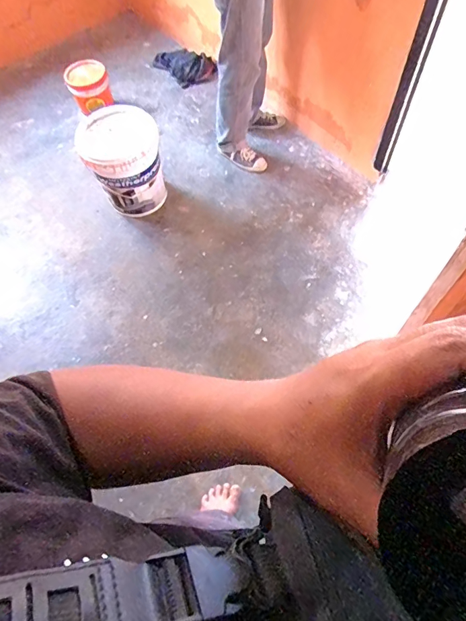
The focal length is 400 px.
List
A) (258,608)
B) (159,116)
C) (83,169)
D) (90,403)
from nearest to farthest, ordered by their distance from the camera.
(258,608), (90,403), (83,169), (159,116)

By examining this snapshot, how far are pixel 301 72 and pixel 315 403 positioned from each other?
5.505ft

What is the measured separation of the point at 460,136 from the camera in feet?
4.348

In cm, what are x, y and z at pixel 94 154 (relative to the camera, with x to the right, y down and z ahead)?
(-47.1, -53.2, 137.5)

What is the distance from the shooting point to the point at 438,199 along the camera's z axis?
1.443 meters

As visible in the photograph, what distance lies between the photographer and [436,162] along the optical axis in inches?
55.06

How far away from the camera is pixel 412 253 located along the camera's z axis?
146.7 centimetres

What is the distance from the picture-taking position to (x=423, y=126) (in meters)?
1.345

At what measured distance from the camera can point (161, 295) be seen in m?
1.404

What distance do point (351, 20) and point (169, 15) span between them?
44.81 inches

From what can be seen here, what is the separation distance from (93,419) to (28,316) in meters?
1.247

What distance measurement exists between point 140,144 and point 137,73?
482 mm

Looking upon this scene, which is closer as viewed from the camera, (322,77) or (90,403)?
(90,403)

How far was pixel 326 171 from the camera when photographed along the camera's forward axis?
1.599 metres

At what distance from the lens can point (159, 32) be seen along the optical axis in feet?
6.679

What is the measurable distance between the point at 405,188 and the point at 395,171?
2.82 inches

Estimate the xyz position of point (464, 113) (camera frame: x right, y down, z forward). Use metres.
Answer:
(0.735, -0.628, 1.281)

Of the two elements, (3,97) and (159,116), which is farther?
(159,116)

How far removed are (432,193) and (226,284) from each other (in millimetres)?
807

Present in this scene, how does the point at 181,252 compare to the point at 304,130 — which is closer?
the point at 181,252

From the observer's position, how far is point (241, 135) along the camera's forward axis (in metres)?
1.537

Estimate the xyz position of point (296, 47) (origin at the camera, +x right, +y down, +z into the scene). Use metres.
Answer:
(0.233, -0.973, 1.489)

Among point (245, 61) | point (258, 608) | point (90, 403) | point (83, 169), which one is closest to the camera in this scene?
point (258, 608)
